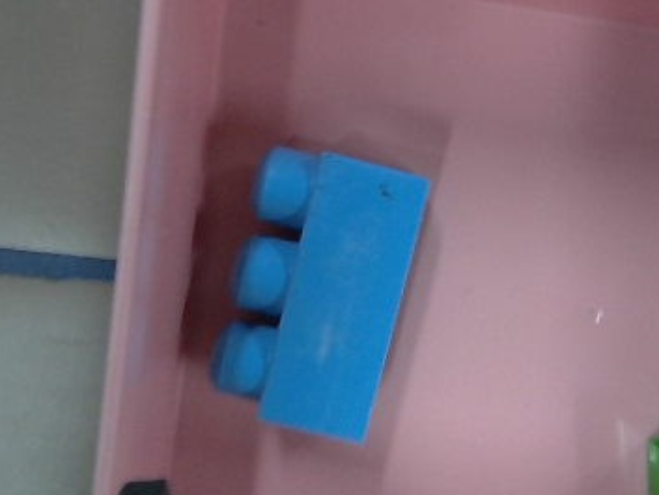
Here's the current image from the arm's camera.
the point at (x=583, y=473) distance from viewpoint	13.7 in.
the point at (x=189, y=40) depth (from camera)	10.4 in.
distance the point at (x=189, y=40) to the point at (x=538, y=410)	7.7 in.
